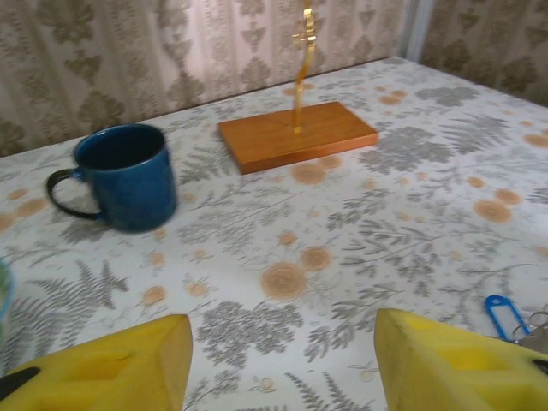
### How far apart sideways are the gripper tips and the leaf-patterned bowl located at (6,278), and in what direction? Reply in plain English.
About 20.5 centimeters left.

### Compared with the jaws, is the dark blue mug on the left or the right? Reply in plain English.
Left, that's it.

### How far is the leaf-patterned bowl beyond where the jaws currently end, along the gripper axis? Reply in plain English.
Approx. 12.8 centimeters.

